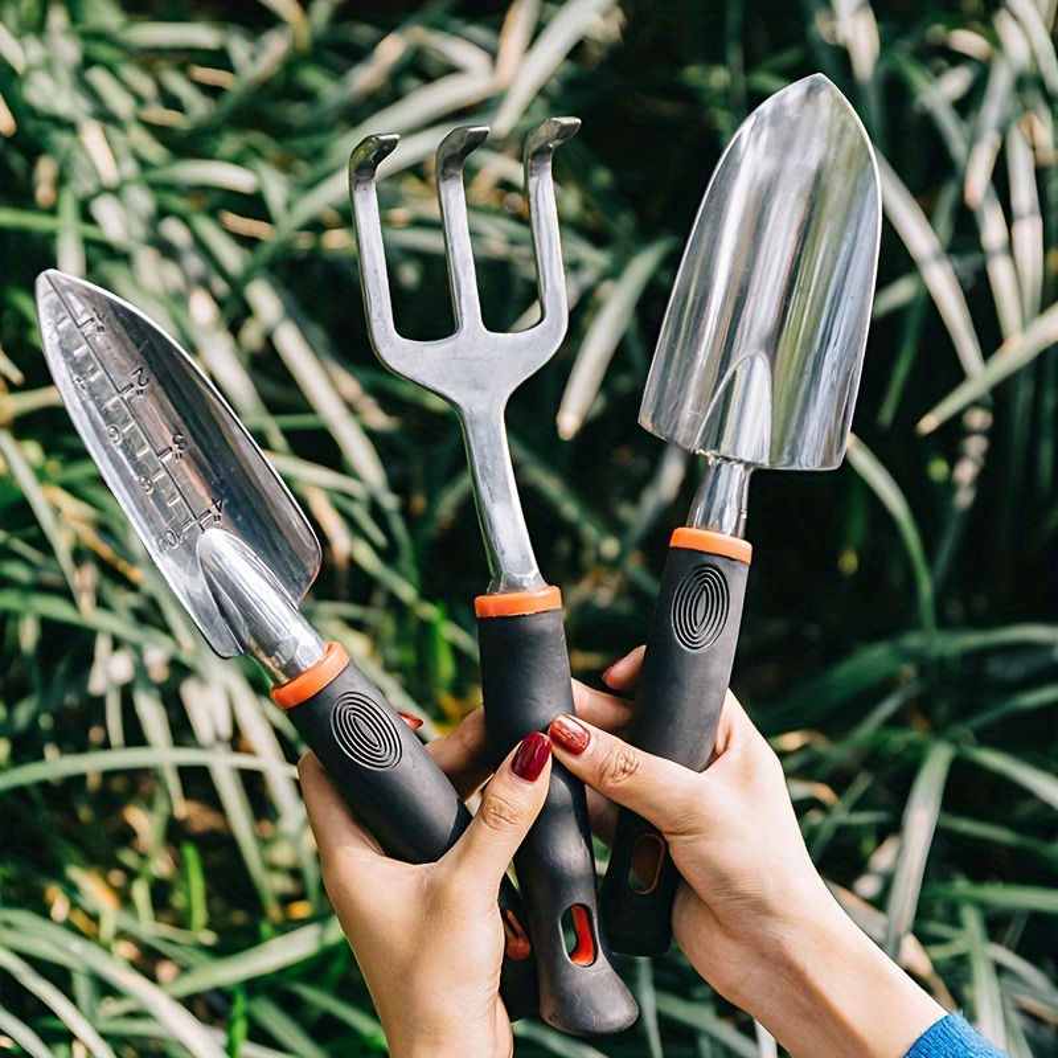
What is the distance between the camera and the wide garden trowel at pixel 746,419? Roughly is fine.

Roughly 57 cm from the viewpoint.

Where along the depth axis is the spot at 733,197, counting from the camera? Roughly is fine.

That's 58 cm.

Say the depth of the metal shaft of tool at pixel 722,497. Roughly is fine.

About 55 cm from the camera.

